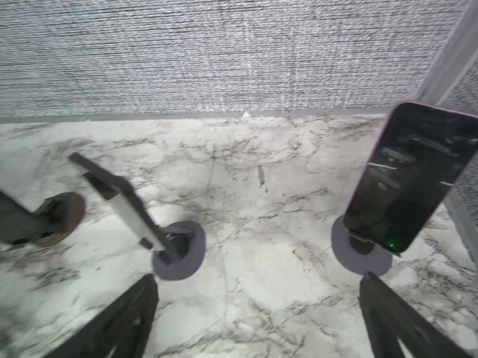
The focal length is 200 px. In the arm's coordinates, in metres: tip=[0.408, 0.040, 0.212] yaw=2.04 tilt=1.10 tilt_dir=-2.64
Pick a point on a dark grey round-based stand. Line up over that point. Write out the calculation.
Dark grey round-based stand: pixel (361, 260)
Spot straight below the gripper: (264, 313)
Error right in the image ≈ 0.136 m
Error up in the image ≈ 0.056 m
Image right, in the arm's axes = (cos(yaw), sin(yaw)) = (cos(2.04), sin(2.04)) = (-0.452, 0.892)
Image up, in the arm's axes = (-sin(yaw), cos(yaw)) = (-0.892, -0.452)
Move = error right × image right + error up × image up = 0.136 × (-0.452, 0.892) + 0.056 × (-0.892, -0.452) = (-0.111, 0.096) m
New position = tip + move = (0.408, 0.040) + (-0.111, 0.096) = (0.297, 0.136) m
Length of the move = √((-0.111)² + 0.096²) = 0.147 m
Lined up before moving (within 0.02 m)? 0.147 ≥ 0.02, so no
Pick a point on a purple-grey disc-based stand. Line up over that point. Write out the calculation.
Purple-grey disc-based stand: pixel (193, 257)
Spot straight below the gripper: (264, 313)
Error right in the image ≈ -0.102 m
Error up in the image ≈ 0.066 m
Image right, in the arm's axes = (cos(yaw), sin(yaw)) = (cos(2.04), sin(2.04)) = (-0.452, 0.892)
Image up, in the arm's axes = (-sin(yaw), cos(yaw)) = (-0.892, -0.452)
Move = error right × image right + error up × image up = -0.102 × (-0.452, 0.892) + 0.066 × (-0.892, -0.452) = (-0.013, -0.121) m
New position = tip + move = (0.408, 0.040) + (-0.013, -0.121) = (0.395, -0.081) m
Length of the move = √((-0.013)² + (-0.121)²) = 0.122 m
Lined up before moving (within 0.02 m)? 0.122 ≥ 0.02, so no
